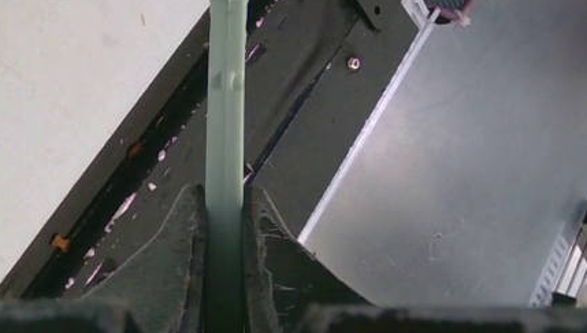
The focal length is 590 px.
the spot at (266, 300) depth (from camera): 7.7 centimetres
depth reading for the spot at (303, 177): 38.8 centimetres
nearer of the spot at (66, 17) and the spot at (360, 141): the spot at (66, 17)
